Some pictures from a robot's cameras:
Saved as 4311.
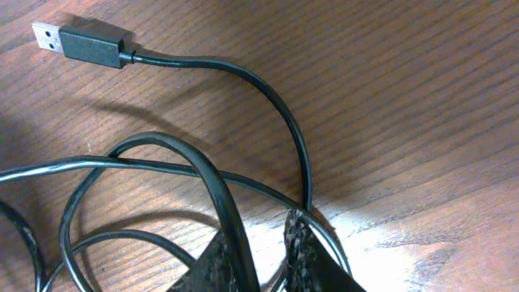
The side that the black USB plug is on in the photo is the left.
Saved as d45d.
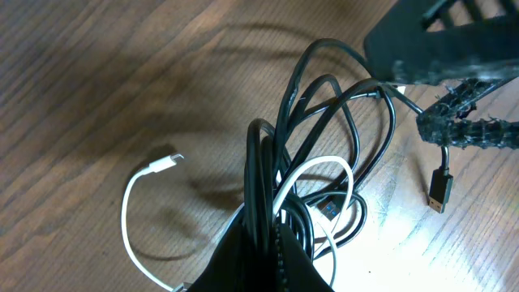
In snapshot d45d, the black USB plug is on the right.
